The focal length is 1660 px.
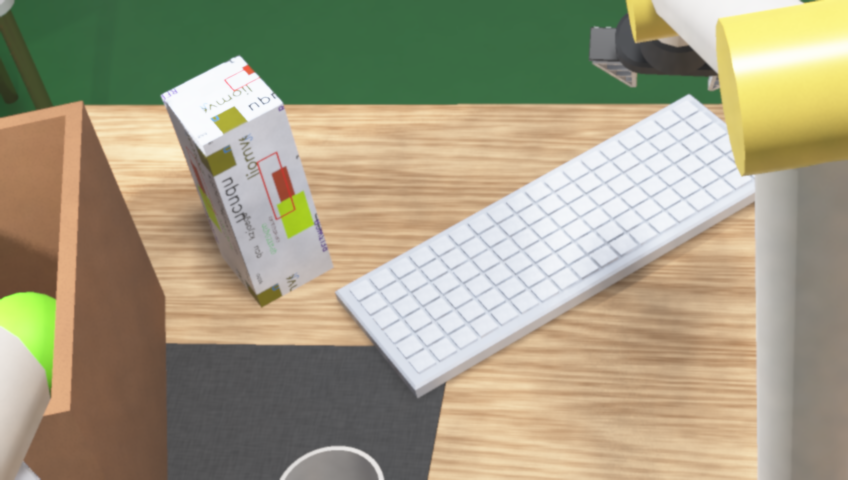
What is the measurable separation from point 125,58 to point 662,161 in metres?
1.92

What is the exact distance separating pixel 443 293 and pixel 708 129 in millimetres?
273

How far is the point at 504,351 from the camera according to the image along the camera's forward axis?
4.238 feet

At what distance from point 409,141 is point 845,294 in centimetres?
89.4

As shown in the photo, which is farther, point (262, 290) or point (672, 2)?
point (262, 290)

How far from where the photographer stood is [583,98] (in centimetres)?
281.9

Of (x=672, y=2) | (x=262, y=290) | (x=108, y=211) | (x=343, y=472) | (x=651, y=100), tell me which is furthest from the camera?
(x=651, y=100)

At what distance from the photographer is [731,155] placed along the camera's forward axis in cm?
137.0

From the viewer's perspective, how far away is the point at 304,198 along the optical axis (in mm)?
1323

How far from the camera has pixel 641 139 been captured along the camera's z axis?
1401 mm

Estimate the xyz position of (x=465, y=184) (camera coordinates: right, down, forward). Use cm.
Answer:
(3.6, -4.8, 142.9)

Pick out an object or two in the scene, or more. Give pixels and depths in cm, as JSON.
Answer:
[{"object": "box", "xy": [249, 179], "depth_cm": 128.1}]

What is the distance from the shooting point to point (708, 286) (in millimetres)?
1302

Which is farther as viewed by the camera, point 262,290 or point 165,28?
point 165,28

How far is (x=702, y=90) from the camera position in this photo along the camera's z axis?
9.127 feet

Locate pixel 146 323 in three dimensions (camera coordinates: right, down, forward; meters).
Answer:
(-0.217, 0.065, 1.298)

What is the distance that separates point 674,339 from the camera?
127.1 cm

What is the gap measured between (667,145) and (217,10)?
6.279 ft
